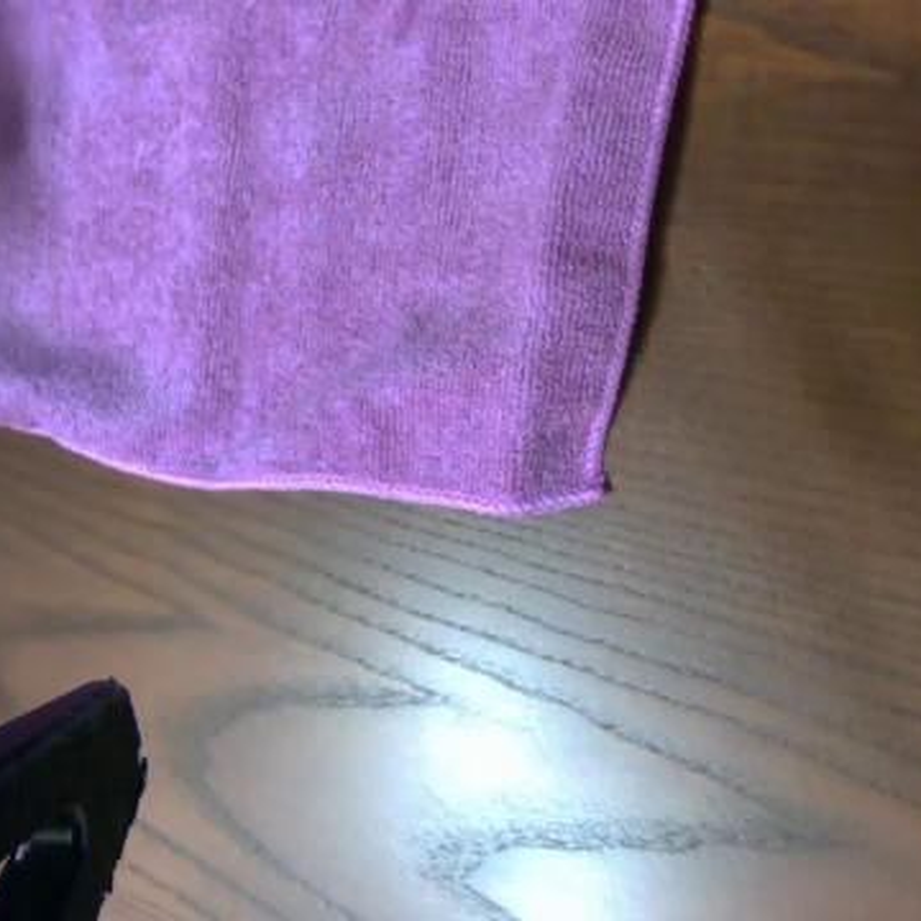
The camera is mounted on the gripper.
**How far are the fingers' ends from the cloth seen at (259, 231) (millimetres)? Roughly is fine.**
204

